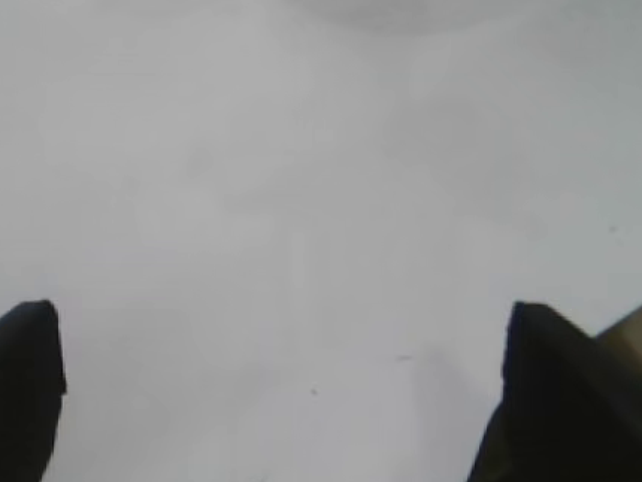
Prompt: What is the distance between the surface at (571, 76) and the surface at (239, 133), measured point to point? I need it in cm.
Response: about 18.2 centimeters

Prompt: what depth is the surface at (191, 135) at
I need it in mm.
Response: about 401 millimeters

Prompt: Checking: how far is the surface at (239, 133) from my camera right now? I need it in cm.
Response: about 40.2 centimeters

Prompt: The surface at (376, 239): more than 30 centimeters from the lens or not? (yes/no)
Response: yes

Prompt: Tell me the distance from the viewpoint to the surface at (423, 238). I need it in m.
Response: about 0.377 meters

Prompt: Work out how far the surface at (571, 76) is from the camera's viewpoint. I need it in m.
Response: about 0.421 meters

